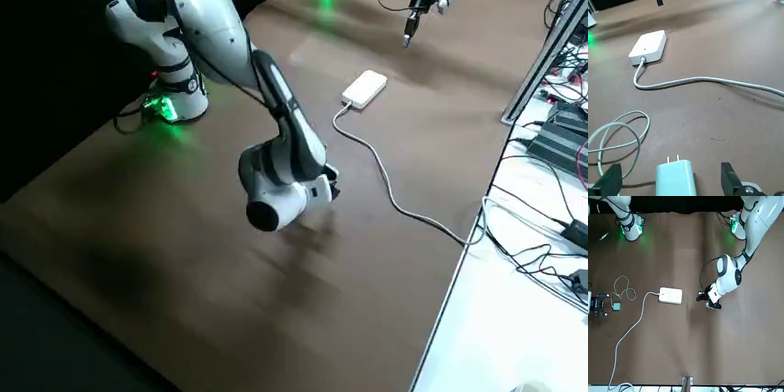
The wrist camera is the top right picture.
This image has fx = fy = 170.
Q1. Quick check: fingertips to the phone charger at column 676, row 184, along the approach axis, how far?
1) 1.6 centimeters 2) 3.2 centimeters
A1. 1) 1.6 centimeters

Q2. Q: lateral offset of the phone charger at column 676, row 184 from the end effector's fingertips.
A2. right by 0.3 centimeters

